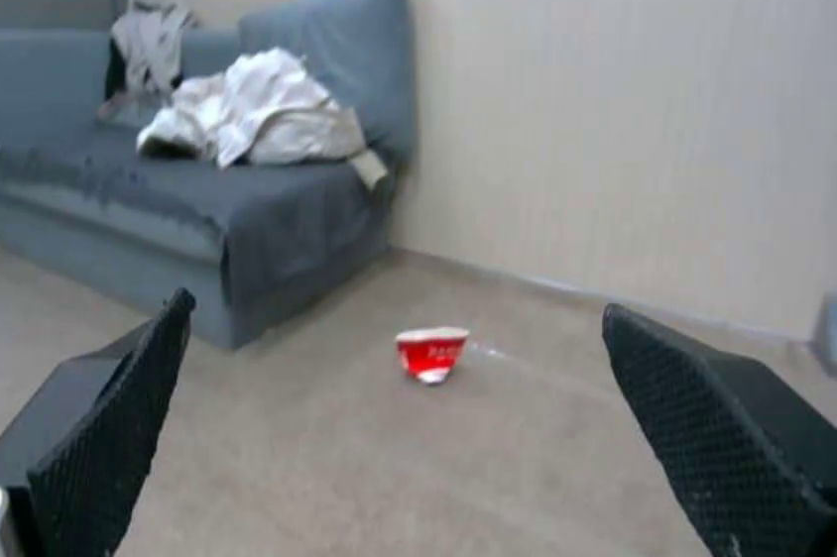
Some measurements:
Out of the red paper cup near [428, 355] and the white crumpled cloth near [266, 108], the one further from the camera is the white crumpled cloth.
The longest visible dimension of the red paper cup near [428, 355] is 0.13 m.
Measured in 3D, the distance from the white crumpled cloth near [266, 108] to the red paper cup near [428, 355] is 0.67 m.
